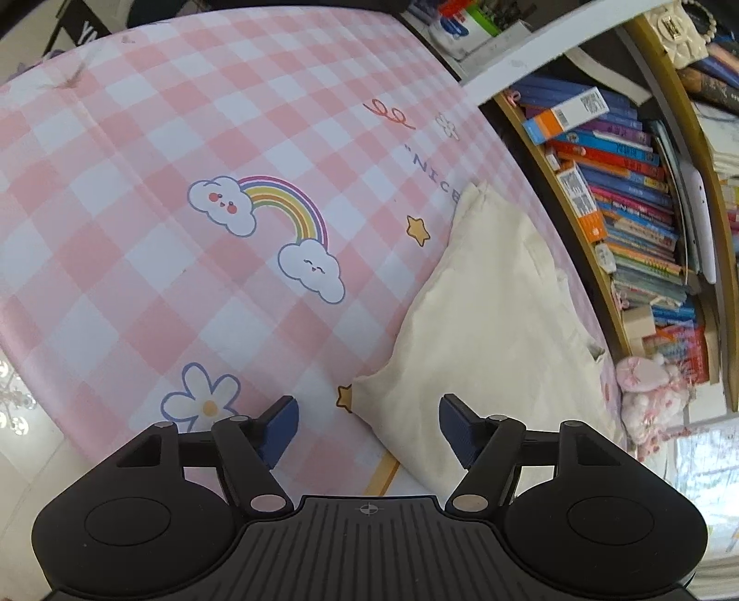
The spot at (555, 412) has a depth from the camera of thirty-four centimetres.
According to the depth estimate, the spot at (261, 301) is sixteen centimetres from the camera.
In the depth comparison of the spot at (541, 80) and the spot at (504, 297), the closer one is the spot at (504, 297).
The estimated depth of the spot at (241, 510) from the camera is six centimetres.
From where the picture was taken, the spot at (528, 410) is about twenty-nine centimetres away.
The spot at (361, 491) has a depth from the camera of seventeen centimetres.
